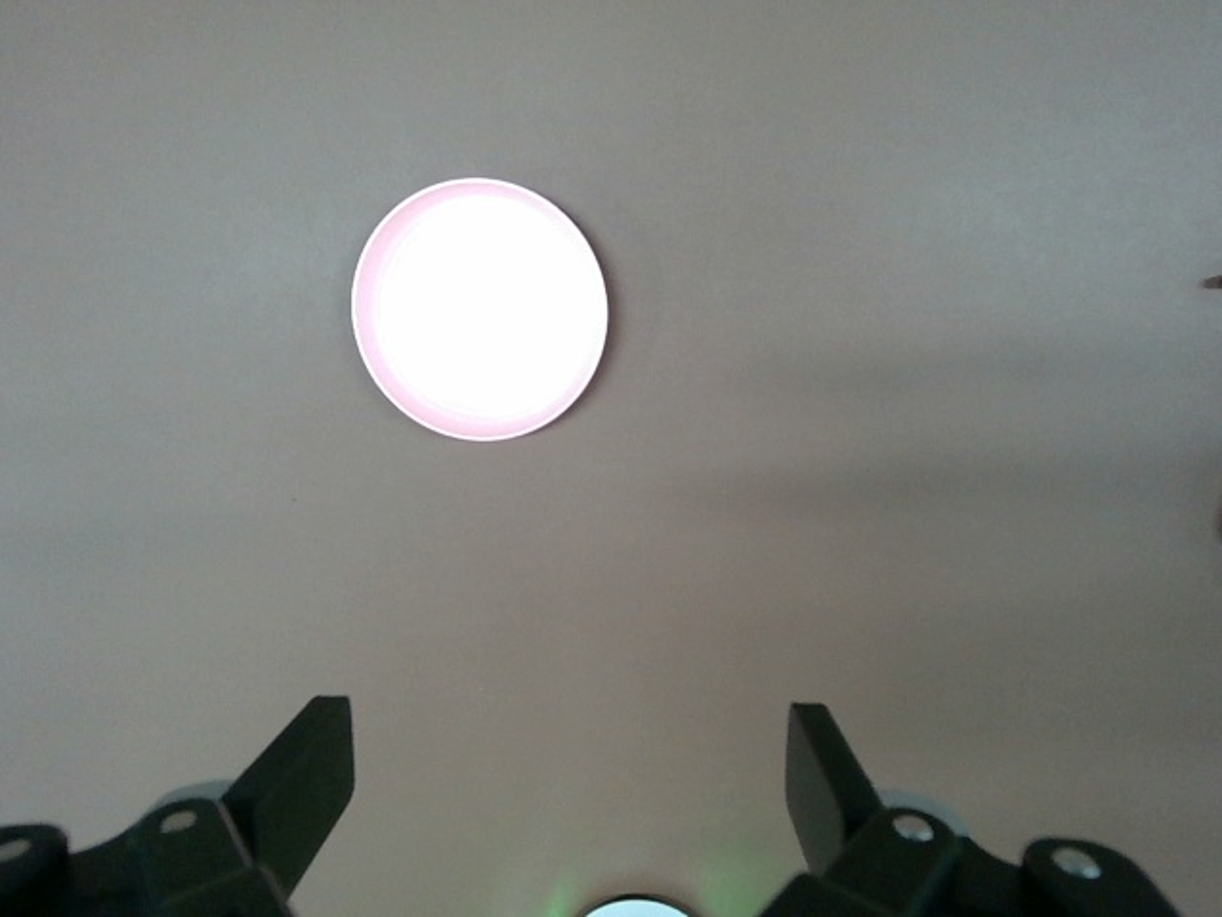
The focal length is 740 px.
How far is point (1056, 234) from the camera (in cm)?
56.5
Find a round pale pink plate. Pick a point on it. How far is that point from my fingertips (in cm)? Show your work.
Where the fingertips would meet: pixel (570, 746), depth ≈ 16.4 cm
Round pale pink plate: pixel (478, 285), depth ≈ 58.0 cm
Forward = object depth - fingertip depth = 58.0 - 16.4 = 41.6 cm
Right of the fingertips ≈ -9.8 cm
Down from the fingertips ≈ -20.4 cm
Distance = √(forward² + right² + down²) = √(41.6² + (-9.8)² + (-20.4)²) = 47.4 cm
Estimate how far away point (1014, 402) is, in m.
0.59
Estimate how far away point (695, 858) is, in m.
0.70
